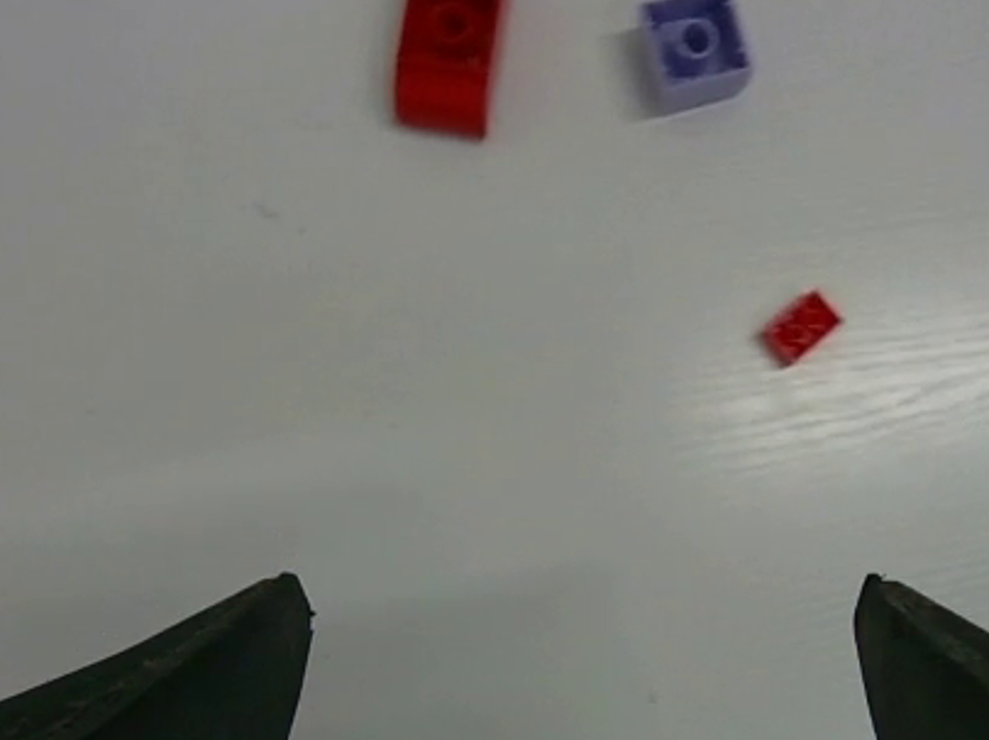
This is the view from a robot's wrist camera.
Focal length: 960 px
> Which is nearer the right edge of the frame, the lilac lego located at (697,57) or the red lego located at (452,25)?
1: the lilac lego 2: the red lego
1
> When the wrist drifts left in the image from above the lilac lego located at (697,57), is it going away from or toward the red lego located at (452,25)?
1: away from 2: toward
2
